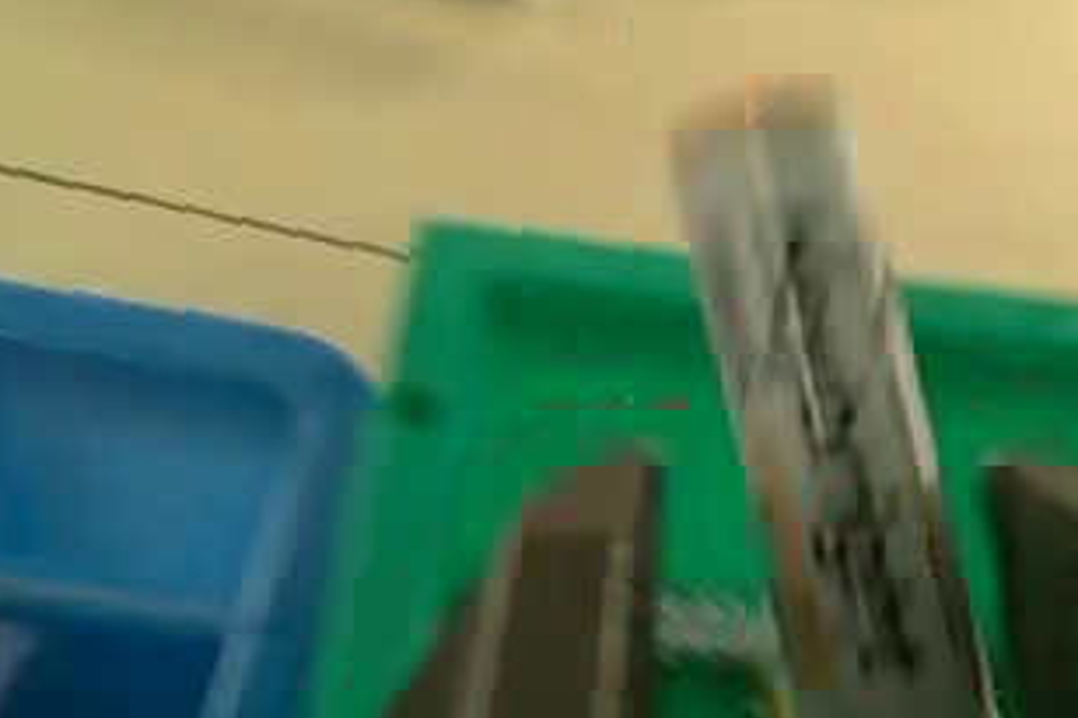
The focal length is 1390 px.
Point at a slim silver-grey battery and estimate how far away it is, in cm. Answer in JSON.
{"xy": [792, 278], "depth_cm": 9.6}
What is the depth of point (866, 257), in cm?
9.6
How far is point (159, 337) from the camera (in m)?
0.18
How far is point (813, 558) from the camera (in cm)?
9.2
